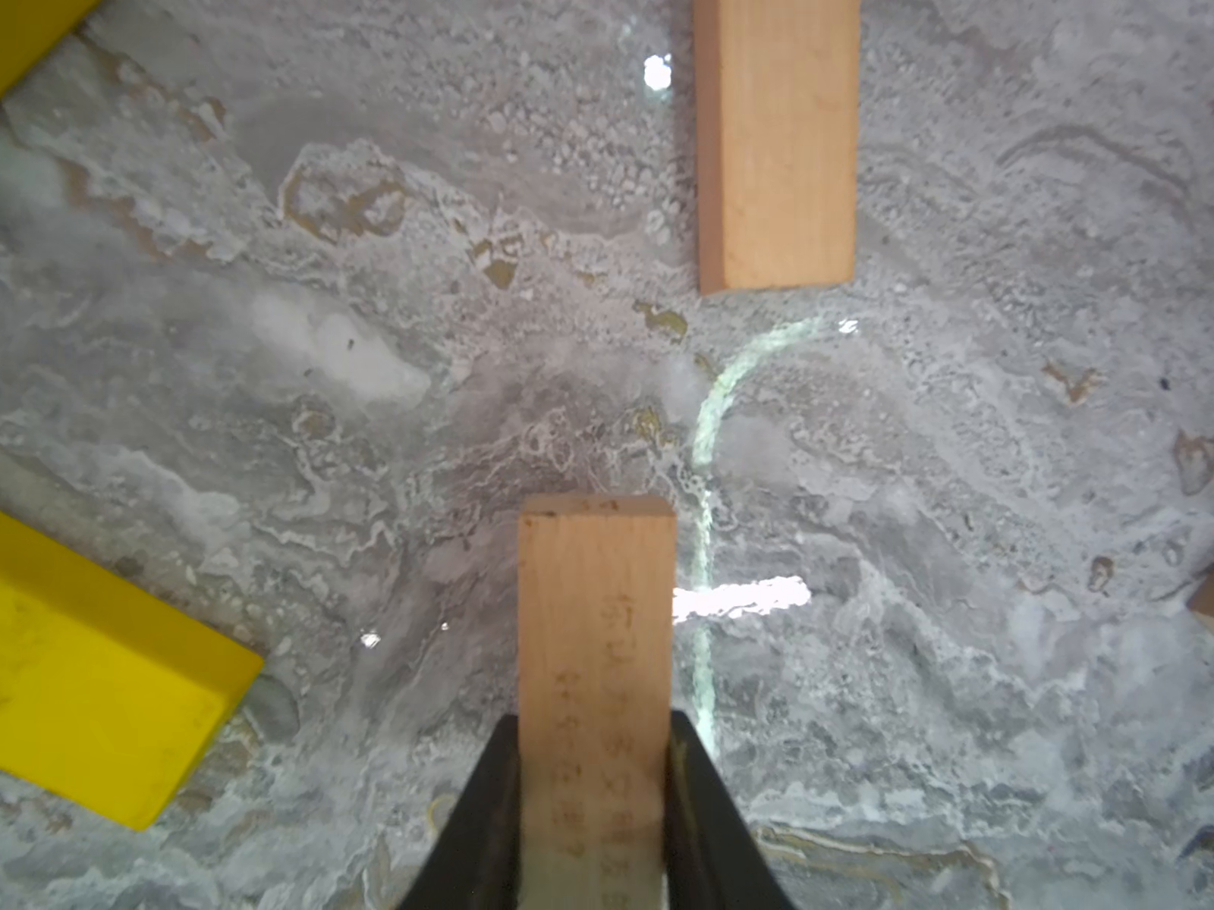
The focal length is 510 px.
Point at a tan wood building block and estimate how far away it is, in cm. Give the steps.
Position in the image: (596, 547)
Edges: (518, 702), (669, 704)
Span in pixels = √((669 − 518)² + (704 − 702)²) = 151 px
Actual span ≈ 2.4 cm
Distance = focal length × actual span ÷ span in pixels = 510 × 2.4 ÷ 151 = 8.1 cm
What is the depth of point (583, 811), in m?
0.08
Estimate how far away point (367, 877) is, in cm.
11.5
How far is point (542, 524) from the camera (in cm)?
7.7
